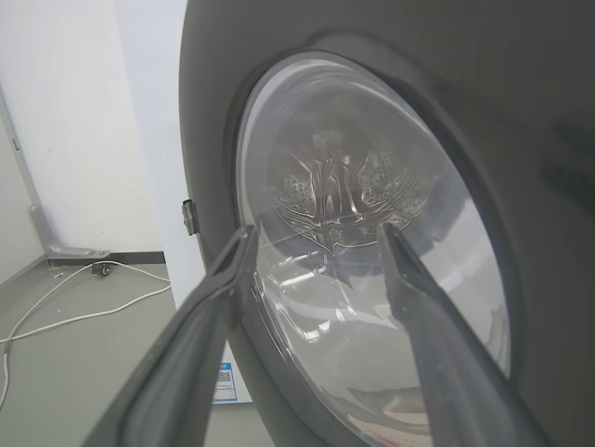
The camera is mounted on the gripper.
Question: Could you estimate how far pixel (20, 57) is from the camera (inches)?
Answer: Depth: 35.1 inches.

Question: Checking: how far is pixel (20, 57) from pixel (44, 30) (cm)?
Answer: Approximately 11.6 centimetres.

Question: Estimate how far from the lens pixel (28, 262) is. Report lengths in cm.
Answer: 106.9 centimetres.

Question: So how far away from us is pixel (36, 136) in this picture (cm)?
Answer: About 99.5 centimetres from the camera.

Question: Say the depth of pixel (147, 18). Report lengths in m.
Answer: Close to 0.349 metres.

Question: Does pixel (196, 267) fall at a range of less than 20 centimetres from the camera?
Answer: No.

